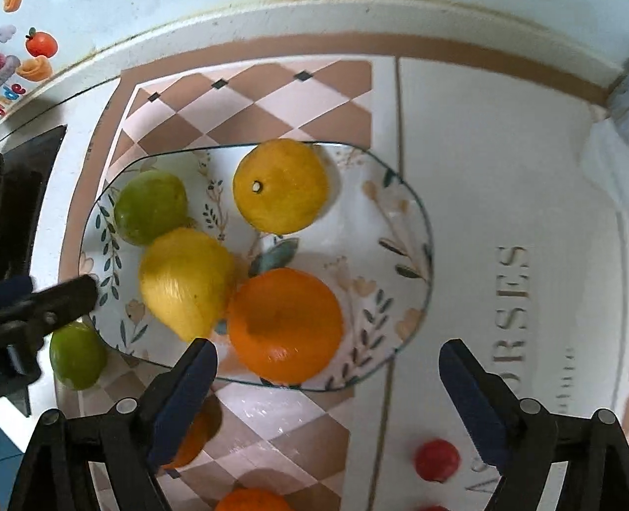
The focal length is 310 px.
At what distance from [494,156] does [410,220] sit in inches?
4.12

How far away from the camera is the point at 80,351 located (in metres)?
0.185

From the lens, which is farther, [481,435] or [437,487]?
[437,487]

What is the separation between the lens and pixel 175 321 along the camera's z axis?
0.509 ft

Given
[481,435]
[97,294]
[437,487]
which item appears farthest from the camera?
[437,487]

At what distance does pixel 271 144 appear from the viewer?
6.47 inches

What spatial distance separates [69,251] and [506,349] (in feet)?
1.339

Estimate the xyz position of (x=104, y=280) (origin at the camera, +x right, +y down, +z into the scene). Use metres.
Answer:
(-0.180, 0.021, 0.216)

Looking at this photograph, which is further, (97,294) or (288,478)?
(288,478)

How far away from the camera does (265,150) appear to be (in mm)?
162

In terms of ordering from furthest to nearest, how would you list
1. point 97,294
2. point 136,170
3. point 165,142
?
point 165,142, point 136,170, point 97,294

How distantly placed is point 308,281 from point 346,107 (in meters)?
0.153

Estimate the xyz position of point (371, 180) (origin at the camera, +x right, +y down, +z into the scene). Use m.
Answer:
(0.036, -0.048, 0.191)

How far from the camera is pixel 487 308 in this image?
18.6 cm

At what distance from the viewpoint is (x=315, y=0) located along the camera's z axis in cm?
20.7

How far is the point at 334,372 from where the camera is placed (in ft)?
0.564

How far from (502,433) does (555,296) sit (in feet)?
0.591

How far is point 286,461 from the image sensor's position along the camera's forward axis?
0.610 feet

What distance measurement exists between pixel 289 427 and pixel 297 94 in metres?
0.264

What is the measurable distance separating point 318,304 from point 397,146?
5.48 inches

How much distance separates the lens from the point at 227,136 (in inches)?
9.37

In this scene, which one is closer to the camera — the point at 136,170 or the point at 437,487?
the point at 437,487

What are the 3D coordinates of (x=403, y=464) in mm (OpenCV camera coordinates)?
(62, 149, 174)
